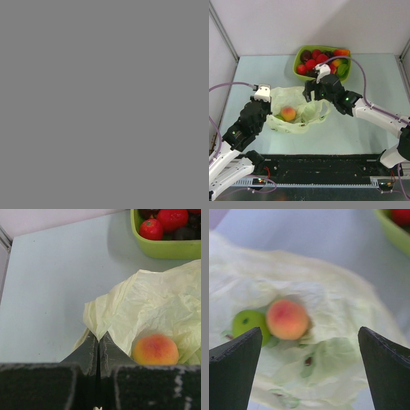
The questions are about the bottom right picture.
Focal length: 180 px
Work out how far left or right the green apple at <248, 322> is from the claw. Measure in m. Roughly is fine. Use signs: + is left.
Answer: 0.12
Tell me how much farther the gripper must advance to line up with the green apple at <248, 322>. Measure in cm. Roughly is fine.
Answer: 11
